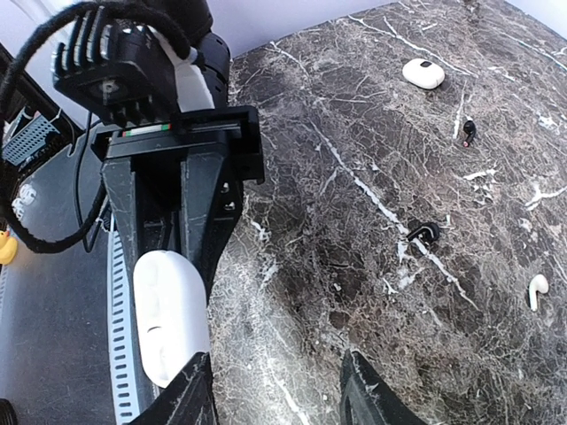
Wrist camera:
Input: Quick one, camera's view: which side of the earbud @ <469, 127> is closer to the gripper, right or left?
Output: Left
Input: Suppose a fan blew on the earbud @ <469, 127> from the side that faces the centre of the picture. Which way would it get pushed, right or left?
Output: Right
Input: If this photo were rotated a quarter turn anticlockwise, which part would the white charging case @ <422, 73> end up in, top or bottom?
Output: Top
